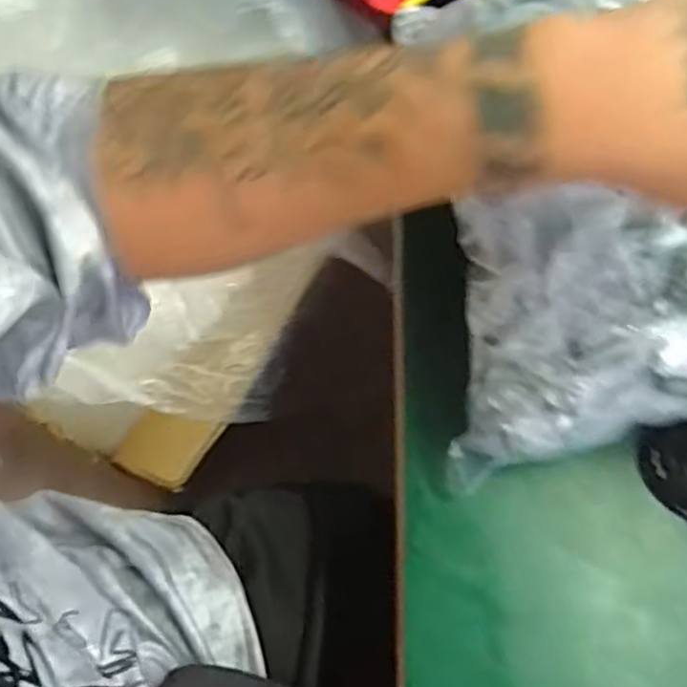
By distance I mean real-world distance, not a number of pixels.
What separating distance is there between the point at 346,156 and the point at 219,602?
0.326m

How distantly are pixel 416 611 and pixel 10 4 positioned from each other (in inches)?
19.37

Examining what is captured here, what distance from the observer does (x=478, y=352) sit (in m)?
0.389

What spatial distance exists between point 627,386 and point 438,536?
134mm

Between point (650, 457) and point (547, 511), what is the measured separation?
66 millimetres

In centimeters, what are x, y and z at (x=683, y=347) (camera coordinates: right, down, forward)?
(15.9, 0.2, 34.1)

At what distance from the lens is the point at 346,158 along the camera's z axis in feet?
0.896

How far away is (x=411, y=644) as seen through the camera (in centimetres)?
39.9

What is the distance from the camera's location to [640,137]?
243mm

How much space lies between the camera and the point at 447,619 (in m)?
0.402

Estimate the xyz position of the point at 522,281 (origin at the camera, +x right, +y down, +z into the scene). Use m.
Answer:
(0.092, -0.032, 0.375)

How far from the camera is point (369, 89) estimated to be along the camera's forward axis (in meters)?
0.266

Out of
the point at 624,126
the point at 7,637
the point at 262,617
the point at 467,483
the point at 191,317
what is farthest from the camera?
the point at 191,317

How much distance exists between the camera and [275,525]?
0.534m

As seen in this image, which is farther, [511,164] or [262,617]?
[262,617]

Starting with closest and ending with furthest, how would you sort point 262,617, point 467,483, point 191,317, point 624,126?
point 624,126, point 467,483, point 262,617, point 191,317

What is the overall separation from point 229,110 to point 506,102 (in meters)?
0.106

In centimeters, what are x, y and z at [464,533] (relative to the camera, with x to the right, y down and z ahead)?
(6.9, 10.8, 41.3)

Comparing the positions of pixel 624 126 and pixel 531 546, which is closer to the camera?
pixel 624 126

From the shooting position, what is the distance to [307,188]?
0.286 metres

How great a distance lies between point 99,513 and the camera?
1.639 ft

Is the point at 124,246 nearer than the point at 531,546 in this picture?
Yes

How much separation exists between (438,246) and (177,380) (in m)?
0.239
